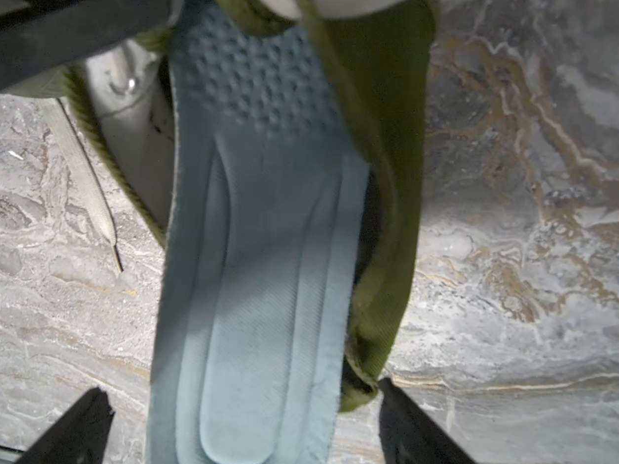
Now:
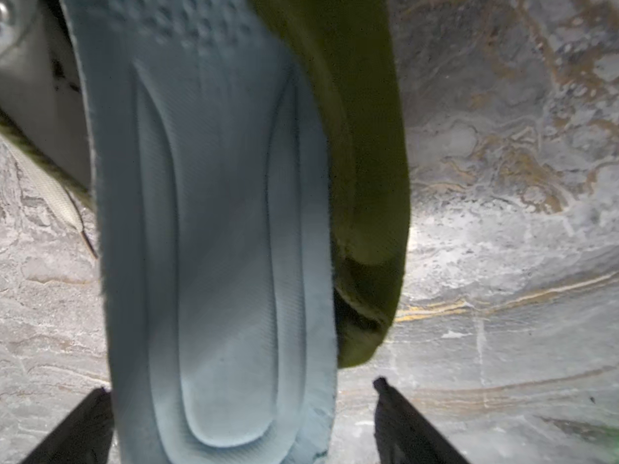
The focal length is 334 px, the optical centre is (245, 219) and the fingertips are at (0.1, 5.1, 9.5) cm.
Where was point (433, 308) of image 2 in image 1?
[413, 380]
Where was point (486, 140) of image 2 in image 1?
[480, 250]
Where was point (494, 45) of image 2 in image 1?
[497, 178]
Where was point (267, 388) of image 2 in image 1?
[272, 424]
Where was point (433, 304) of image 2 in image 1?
[414, 377]
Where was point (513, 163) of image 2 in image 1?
[499, 274]
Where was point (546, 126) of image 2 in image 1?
[530, 250]
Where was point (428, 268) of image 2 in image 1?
[415, 345]
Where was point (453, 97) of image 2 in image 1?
[457, 210]
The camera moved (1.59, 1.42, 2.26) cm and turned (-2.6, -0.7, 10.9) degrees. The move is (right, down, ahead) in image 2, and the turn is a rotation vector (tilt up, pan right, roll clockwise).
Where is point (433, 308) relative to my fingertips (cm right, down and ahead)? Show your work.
In image 1: (413, 380)
Lens distortion: small, but non-square pixels can throw off triangulation
Depth ≈ 15.8 cm
Right of the camera ≈ 8.9 cm
Down from the camera ≈ 4.0 cm
From the fingertips = (right, down, depth) − fingertips = (8.9, 4.0, 15.8) − (0.1, 5.1, 9.5) = (8.8, -1.1, 6.3) cm
Would closing now pinch that exact spot? no
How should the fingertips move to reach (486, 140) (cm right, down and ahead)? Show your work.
In image 1: (480, 250)
Lens distortion: small, but non-square pixels can throw off triangulation
Depth ≈ 13.0 cm
Right of the camera ≈ 9.4 cm
Down from the camera ≈ -2.9 cm
From the fingertips = (right, down, depth) − fingertips = (9.4, -2.9, 13.0) − (0.1, 5.1, 9.5) = (9.3, -8.0, 3.5) cm
Would closing now pinch that exact spot? no
